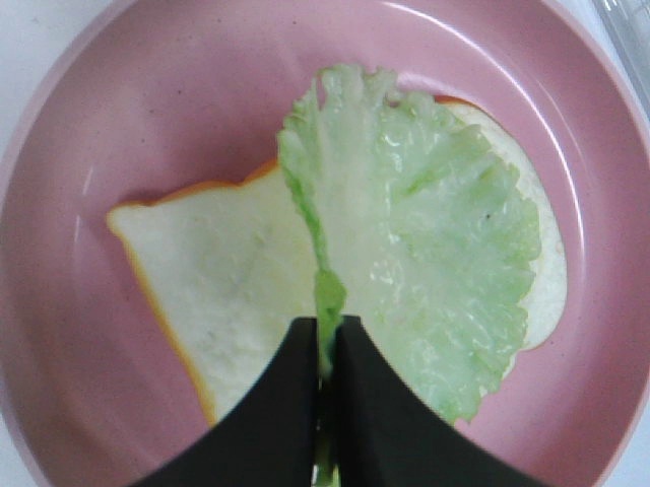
distance from camera to the point at column 533, row 236? Roughly 0.16 m.
Given the point at column 400, row 33 and the point at column 388, row 415, return the one closer to the camera. The closer one is the point at column 388, row 415.
Checking: how far is the point at column 602, row 458 from my camera right now? The camera is 0.17 m from the point at column 602, row 458.
Work out how far the point at column 206, row 135 is from the camera's viewpoint. 0.16 m or so.
